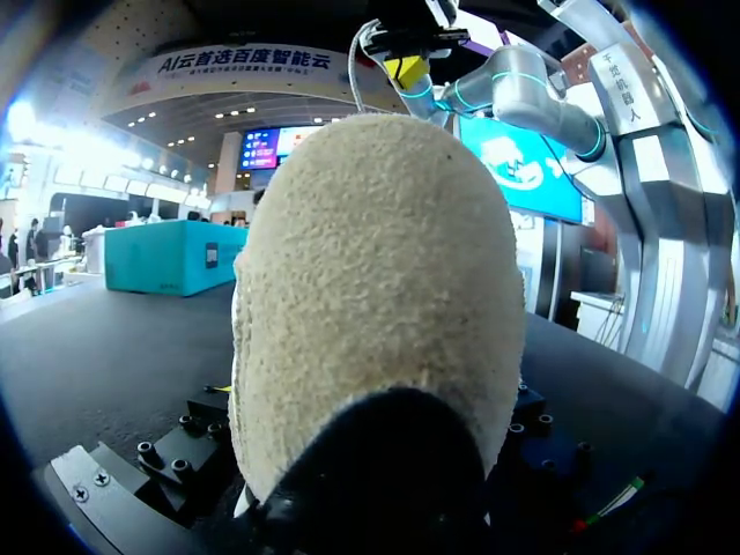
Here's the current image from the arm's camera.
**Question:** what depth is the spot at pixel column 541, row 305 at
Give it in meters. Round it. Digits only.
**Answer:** 1.68

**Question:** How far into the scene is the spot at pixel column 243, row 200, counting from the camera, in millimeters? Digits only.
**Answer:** 4578

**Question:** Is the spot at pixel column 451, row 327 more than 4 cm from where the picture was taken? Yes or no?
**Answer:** yes

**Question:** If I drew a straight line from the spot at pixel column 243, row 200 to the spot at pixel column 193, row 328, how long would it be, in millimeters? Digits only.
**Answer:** 5330

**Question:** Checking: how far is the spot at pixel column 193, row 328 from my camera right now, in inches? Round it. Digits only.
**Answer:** 9

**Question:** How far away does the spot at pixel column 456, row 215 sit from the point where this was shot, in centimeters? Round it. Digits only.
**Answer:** 6

